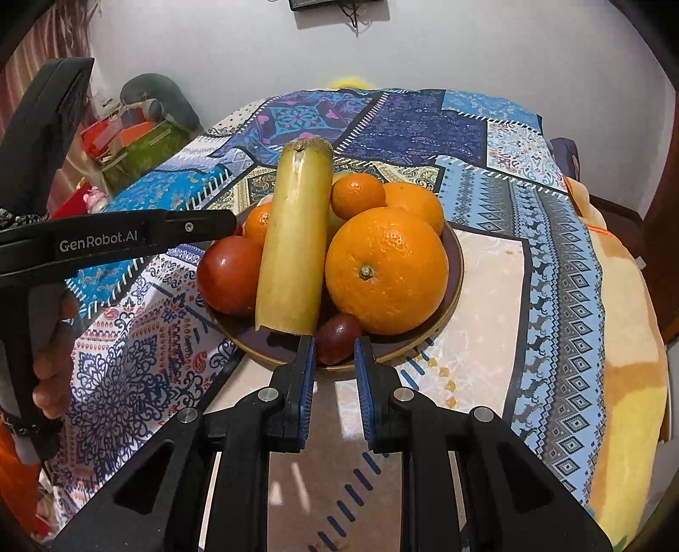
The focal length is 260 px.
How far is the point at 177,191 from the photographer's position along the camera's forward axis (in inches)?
11.68

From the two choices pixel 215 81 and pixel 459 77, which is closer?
pixel 459 77

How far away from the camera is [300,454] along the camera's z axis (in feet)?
0.38

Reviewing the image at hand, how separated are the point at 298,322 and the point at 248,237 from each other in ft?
0.22

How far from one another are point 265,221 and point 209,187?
185mm

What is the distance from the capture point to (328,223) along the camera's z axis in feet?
0.46

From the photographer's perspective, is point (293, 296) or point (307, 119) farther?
point (307, 119)

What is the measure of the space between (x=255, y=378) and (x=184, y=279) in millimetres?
117

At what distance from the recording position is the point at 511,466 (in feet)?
0.14

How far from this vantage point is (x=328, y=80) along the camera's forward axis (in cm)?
95.7

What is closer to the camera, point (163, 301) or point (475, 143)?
point (163, 301)

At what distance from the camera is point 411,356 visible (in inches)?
5.60

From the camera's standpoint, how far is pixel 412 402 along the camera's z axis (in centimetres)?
7.2

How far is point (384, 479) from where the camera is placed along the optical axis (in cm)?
10.3

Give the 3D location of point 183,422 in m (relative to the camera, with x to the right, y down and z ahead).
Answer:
(-0.044, 0.042, 0.061)

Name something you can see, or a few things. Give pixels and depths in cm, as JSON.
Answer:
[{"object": "tomato", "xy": [231, 276], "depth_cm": 13.7}, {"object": "dark round plate", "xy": [456, 271], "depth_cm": 15.8}]

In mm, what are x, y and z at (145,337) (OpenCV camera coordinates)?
(-154, 47, 175)

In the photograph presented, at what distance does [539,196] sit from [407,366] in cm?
26.0
